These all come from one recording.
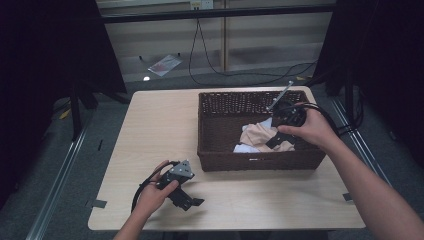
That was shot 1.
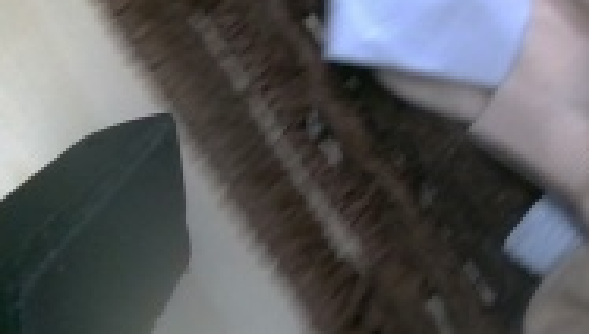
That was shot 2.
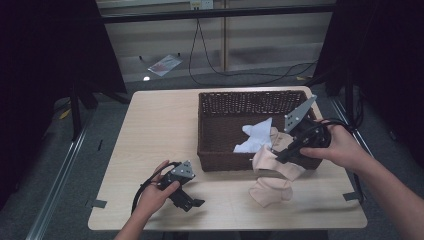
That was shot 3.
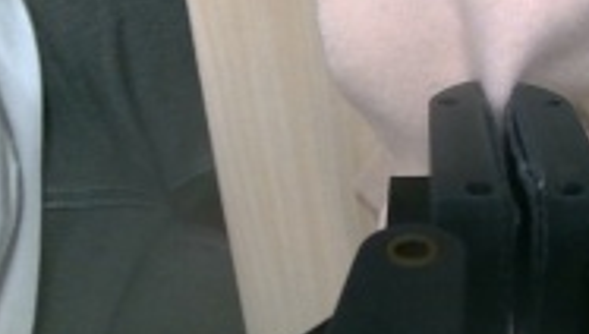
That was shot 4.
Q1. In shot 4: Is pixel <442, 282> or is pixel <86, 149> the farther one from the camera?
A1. pixel <86, 149>

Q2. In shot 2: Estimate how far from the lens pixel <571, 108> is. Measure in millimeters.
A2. 190

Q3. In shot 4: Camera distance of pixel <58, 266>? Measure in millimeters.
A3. 402

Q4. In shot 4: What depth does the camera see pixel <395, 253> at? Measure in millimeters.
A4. 72

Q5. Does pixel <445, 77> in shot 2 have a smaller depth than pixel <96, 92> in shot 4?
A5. yes

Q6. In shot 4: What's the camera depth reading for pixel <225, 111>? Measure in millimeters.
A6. 311

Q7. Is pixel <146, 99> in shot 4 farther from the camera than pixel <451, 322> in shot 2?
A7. yes

